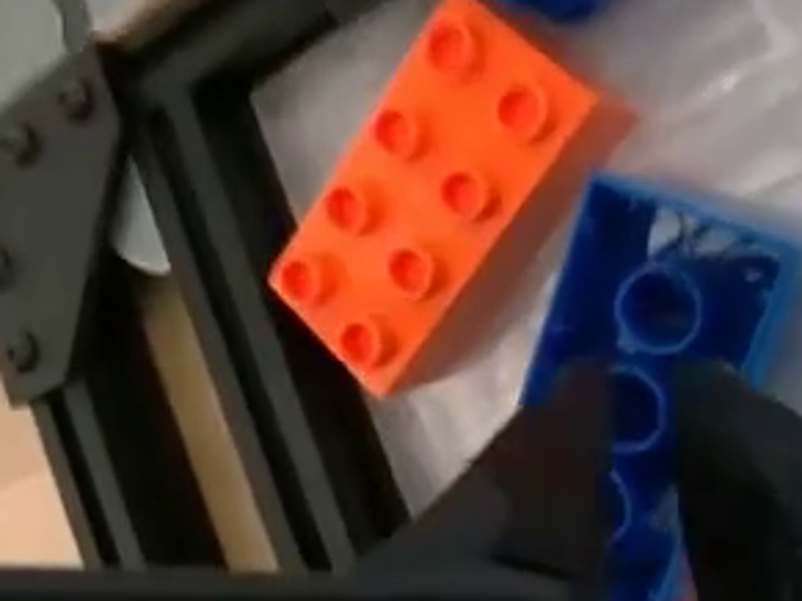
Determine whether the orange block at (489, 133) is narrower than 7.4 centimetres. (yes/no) Yes.
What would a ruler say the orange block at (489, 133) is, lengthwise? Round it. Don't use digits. Six centimetres.
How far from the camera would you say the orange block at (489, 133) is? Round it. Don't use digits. Fourteen centimetres.
